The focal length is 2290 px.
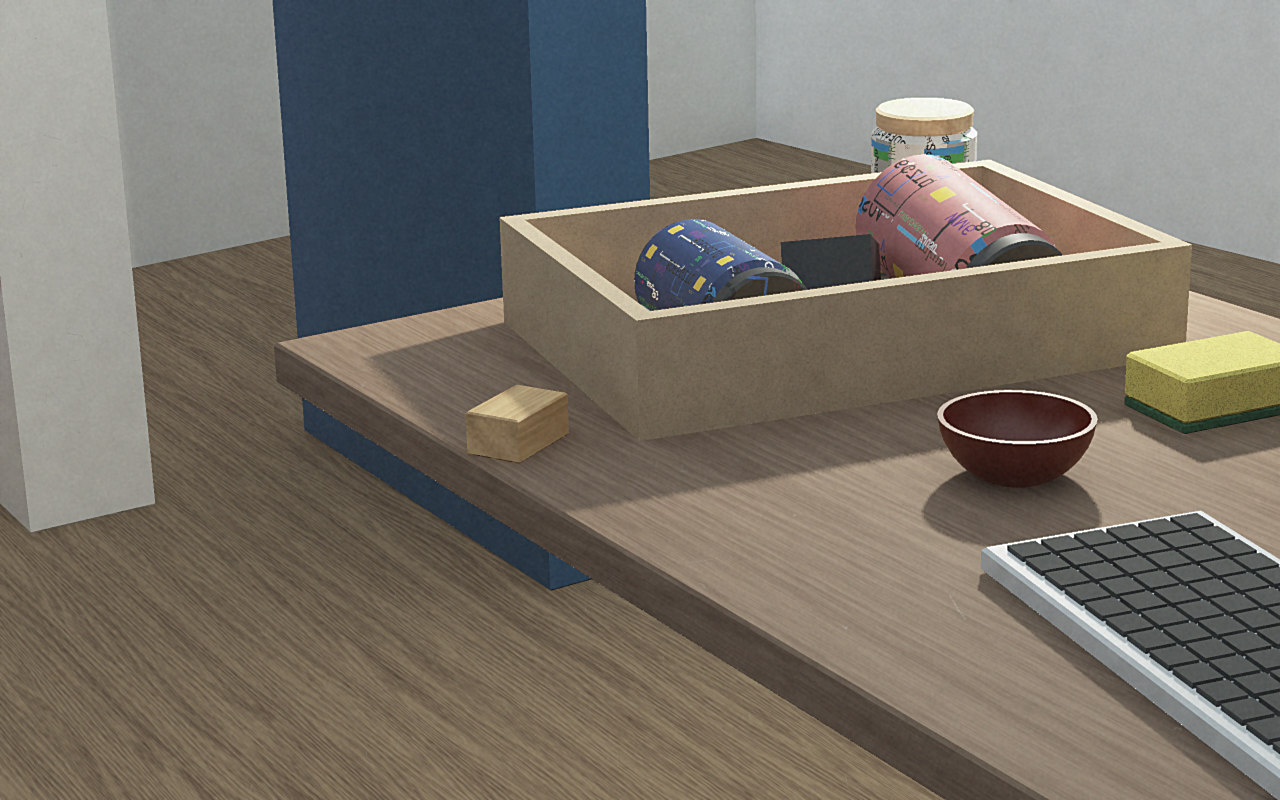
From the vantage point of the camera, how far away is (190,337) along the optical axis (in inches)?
183.87

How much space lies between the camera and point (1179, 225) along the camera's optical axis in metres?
5.199

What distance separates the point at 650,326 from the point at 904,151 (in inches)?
17.91

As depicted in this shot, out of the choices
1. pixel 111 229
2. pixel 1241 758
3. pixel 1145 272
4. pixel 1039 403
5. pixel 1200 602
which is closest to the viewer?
pixel 1241 758

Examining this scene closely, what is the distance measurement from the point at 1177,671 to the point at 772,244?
0.671 metres

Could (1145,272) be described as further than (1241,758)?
Yes

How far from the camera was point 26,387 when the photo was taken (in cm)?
362.0

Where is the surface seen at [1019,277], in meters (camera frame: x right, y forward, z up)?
(0.236, 1.419, 0.076)

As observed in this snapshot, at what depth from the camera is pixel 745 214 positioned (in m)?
1.614

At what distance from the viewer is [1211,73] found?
16.517ft

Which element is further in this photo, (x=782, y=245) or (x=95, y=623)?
(x=95, y=623)

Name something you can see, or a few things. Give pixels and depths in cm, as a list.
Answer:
- sponge (1206, 382): 134.2 cm
- bowl (1016, 425): 131.9 cm

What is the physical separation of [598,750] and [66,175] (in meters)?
1.310

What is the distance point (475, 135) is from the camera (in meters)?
3.346

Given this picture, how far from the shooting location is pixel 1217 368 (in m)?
1.355

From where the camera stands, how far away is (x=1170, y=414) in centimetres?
135.6

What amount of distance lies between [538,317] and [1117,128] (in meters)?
3.985

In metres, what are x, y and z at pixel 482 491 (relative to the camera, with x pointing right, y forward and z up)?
(-0.092, 1.329, -0.053)
